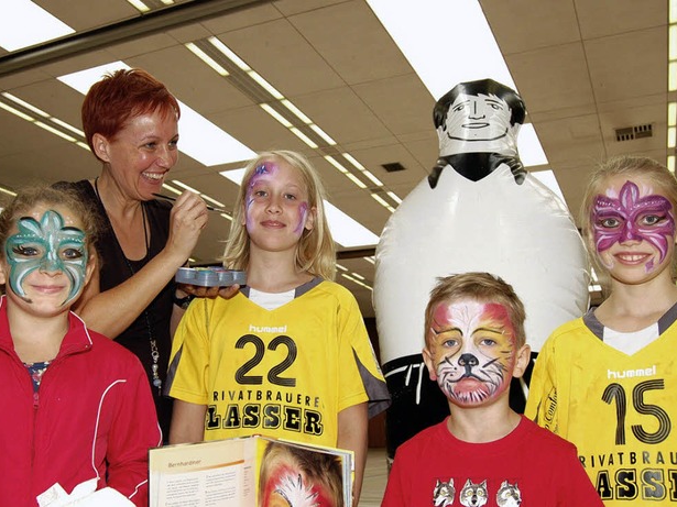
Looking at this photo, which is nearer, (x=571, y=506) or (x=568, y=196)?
(x=571, y=506)

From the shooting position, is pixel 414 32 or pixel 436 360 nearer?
pixel 436 360

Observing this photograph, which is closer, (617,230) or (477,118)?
(617,230)

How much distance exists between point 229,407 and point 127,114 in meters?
0.98

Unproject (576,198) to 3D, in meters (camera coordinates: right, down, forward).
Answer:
(2.67, -0.62, 8.81)

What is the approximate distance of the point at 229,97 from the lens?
6.15 metres

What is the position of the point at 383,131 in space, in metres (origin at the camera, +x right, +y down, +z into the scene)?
(0.40, -1.07, 6.89)

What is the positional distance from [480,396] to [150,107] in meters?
1.38

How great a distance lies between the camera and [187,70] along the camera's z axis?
18.7ft

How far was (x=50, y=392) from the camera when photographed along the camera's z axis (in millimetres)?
1748

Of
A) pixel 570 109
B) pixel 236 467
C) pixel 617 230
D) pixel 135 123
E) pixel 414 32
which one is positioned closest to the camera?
pixel 236 467

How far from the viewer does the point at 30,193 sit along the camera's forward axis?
196cm

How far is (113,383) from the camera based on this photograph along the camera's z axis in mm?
1853

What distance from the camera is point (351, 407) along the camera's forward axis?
6.71 feet

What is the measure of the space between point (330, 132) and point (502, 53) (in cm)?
194

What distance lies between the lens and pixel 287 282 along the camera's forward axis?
2262mm

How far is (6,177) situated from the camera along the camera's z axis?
7.96m

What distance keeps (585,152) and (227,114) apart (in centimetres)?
340

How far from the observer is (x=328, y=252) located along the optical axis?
2414 mm

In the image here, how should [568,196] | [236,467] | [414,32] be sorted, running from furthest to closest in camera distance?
[568,196]
[414,32]
[236,467]

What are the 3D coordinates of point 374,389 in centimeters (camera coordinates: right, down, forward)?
(10, 36, 206)

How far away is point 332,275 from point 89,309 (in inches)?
28.3

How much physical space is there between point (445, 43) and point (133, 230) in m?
3.43
